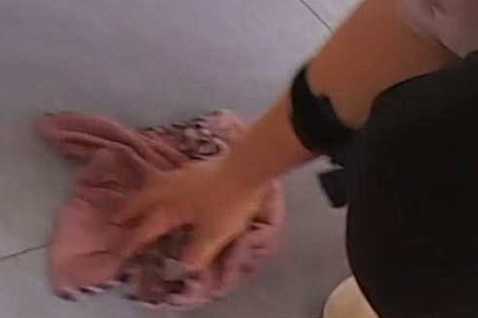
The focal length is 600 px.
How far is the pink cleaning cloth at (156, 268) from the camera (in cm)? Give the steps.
Edge pixels: (59, 210), (285, 209)
Real span: about 22.4 cm
Span in pixels = sqrt((285 - 59)^2 + (210 - 209)^2) = 226 px
Distance from the camera = focal length * real span / span in pixels = 600 * 22.4 / 226 = 59.5 cm
